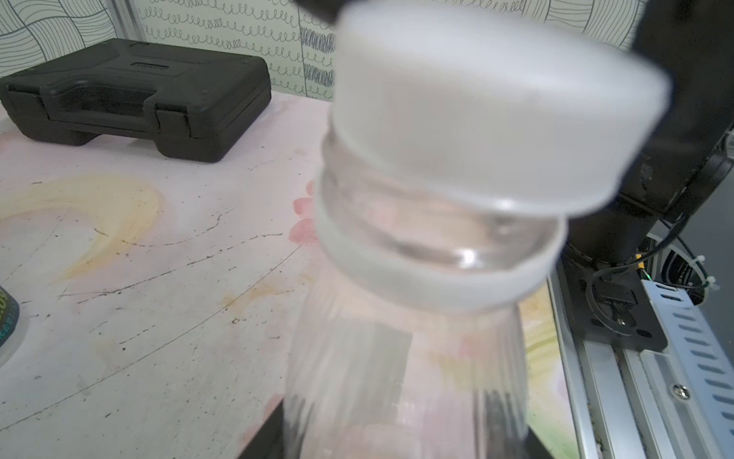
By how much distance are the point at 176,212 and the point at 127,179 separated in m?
0.085

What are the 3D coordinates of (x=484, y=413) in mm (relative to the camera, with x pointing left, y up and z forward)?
(-17, -25, 46)

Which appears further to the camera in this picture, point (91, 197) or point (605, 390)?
point (91, 197)

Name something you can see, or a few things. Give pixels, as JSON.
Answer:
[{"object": "clear ribbed plastic bottle", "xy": [401, 372]}, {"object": "small white round plastic cap", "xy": [481, 95]}]

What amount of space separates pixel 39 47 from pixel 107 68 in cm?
23.4

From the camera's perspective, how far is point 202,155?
39.3 centimetres

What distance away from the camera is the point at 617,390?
223 mm

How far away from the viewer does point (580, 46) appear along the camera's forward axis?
0.061 metres

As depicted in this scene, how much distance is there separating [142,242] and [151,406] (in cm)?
14.9

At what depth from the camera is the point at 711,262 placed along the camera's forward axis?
309 millimetres

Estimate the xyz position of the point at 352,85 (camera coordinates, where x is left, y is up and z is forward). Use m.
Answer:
(0.002, 0.024, 0.059)

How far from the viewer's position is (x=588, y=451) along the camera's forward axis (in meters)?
0.196

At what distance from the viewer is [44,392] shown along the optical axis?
217mm

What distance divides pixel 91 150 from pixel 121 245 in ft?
0.599

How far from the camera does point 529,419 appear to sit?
0.209m

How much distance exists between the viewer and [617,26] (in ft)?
1.443

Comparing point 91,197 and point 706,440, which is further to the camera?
point 91,197

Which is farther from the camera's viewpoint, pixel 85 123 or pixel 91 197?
pixel 85 123
